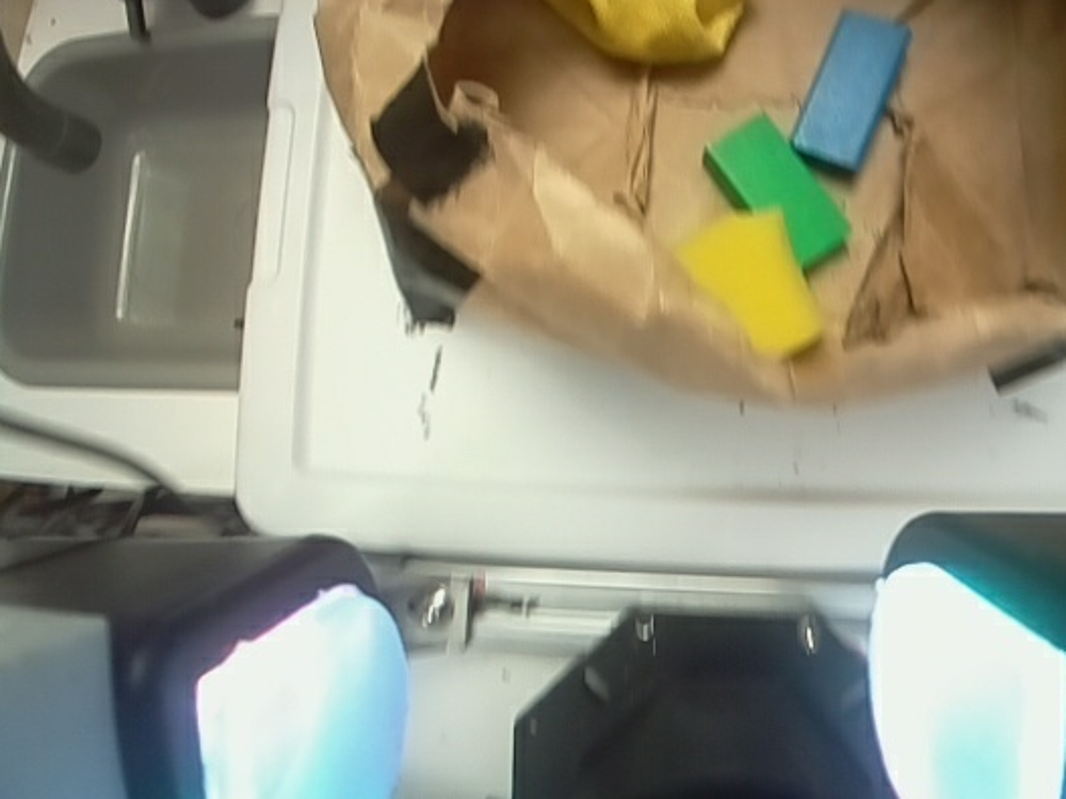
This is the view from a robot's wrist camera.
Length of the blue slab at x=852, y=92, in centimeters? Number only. 6.5
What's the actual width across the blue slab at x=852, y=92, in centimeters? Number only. 3.0
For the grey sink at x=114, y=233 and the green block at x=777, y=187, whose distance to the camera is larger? grey sink
